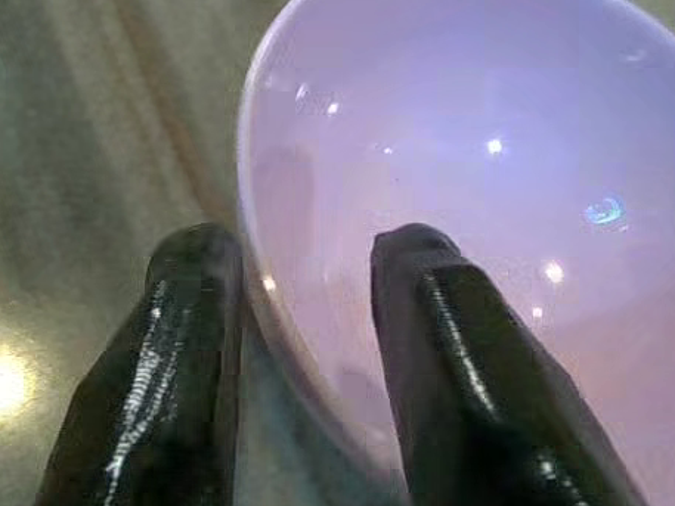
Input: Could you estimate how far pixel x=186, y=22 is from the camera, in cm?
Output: 18cm
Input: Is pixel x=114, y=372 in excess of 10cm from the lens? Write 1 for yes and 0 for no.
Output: 0
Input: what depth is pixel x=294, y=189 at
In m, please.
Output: 0.15m
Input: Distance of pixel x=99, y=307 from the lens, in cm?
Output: 14cm
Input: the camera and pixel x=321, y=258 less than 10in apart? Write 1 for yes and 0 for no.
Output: 1
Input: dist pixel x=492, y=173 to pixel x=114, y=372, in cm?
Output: 13cm
